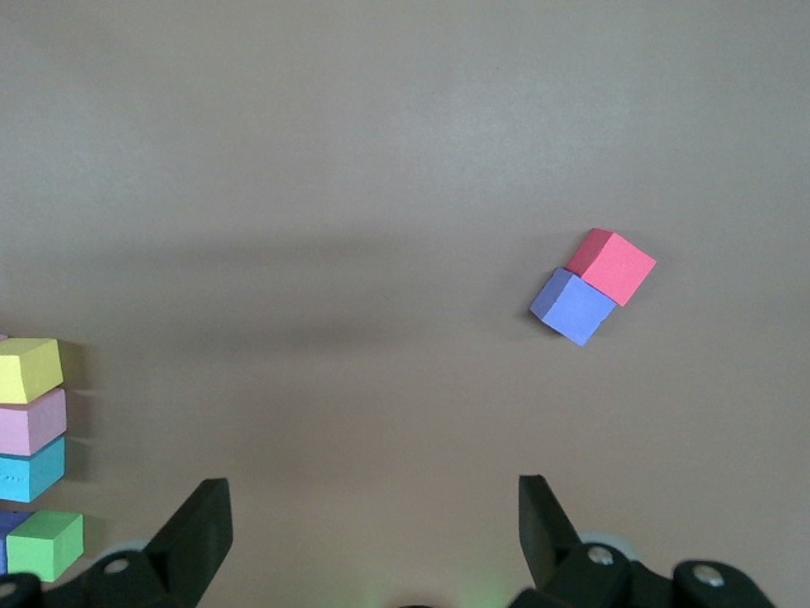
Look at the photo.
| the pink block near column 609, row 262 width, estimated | 8 cm |
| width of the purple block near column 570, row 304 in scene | 8 cm |
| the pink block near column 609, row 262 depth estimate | 53 cm |
